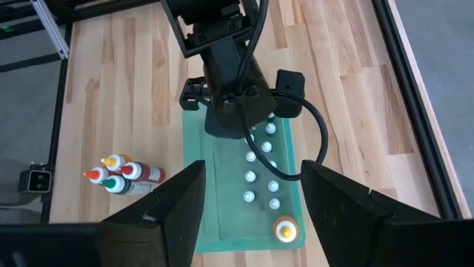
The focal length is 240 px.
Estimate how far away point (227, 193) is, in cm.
44.6
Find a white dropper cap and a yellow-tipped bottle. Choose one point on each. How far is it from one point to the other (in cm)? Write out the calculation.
White dropper cap: pixel (250, 176), depth ≈ 40.5 cm
Yellow-tipped bottle: pixel (115, 160), depth ≈ 39.8 cm
Offset in the image plane ≈ 22.6 cm
Depth offset = 40.5 − 39.8 = 0.7 cm
Straight-line distance = √(offset in the image plane² + depth offset²) = √(22.6² + 0.7²) = 22.6 cm
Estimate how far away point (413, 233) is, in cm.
5.0
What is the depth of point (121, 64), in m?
0.57
